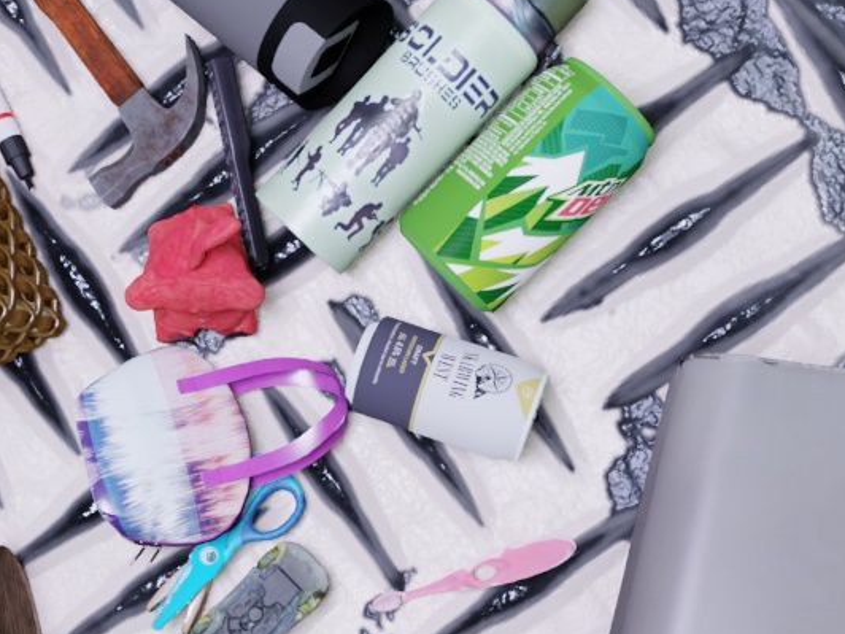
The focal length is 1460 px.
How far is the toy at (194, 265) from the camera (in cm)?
91.5
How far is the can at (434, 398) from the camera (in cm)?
90.4
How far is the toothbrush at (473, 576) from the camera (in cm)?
92.6
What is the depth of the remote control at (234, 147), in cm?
95.3
